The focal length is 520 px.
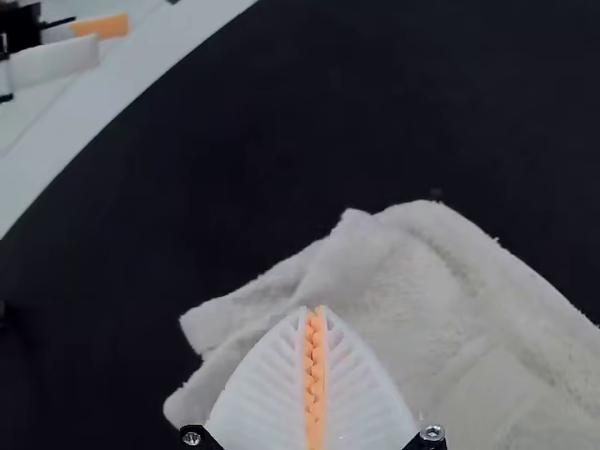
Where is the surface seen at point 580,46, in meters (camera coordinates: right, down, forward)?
(0.162, -0.113, 0.244)

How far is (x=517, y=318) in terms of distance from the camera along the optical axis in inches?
7.27

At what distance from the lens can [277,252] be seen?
25.5cm

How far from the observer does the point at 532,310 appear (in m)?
0.18

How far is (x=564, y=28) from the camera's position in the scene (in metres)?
0.26

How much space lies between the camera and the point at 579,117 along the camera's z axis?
219mm

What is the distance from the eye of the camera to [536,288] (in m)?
0.19

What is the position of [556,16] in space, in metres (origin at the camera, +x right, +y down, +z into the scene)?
(0.160, -0.142, 0.265)

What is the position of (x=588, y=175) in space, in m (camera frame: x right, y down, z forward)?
(0.128, -0.028, 0.201)

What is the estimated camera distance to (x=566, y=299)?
177 millimetres

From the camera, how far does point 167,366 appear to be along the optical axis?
246 mm

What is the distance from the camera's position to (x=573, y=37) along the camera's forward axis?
0.819ft
